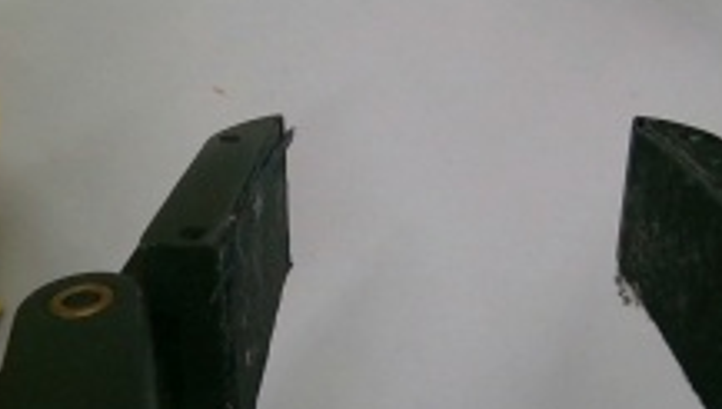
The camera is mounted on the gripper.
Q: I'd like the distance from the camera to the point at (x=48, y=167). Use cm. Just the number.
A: 16.6
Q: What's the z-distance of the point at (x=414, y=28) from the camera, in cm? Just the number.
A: 21.6
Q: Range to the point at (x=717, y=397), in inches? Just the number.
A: 3.2
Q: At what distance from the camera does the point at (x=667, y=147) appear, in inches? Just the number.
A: 3.6
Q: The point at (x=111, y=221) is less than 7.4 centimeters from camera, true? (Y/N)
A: N
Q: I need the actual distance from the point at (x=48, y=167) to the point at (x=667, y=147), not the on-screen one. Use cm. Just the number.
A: 13.4
